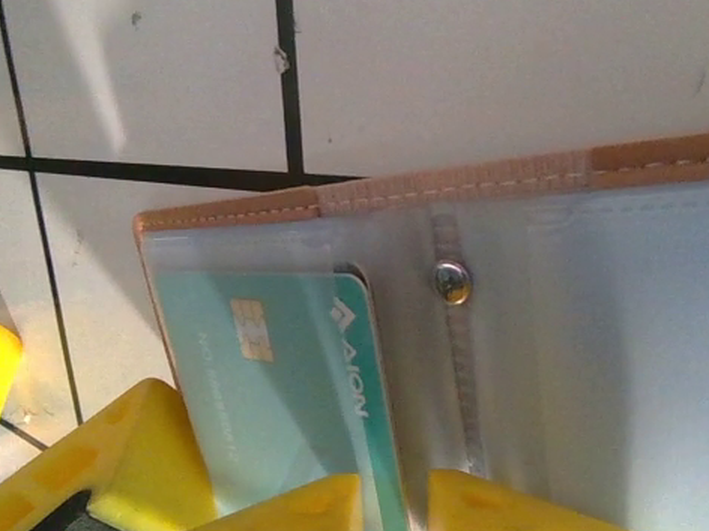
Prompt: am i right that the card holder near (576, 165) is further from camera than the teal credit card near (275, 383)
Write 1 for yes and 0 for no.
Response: 0

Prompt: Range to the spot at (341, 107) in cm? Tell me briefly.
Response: Around 9.6 centimeters.

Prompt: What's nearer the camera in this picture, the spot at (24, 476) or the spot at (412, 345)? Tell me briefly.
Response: The spot at (412, 345) is in front.

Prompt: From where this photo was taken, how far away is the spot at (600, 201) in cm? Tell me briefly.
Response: I'd estimate 7.0 centimeters.

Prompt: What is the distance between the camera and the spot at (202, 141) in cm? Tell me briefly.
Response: Maybe 11.9 centimeters.

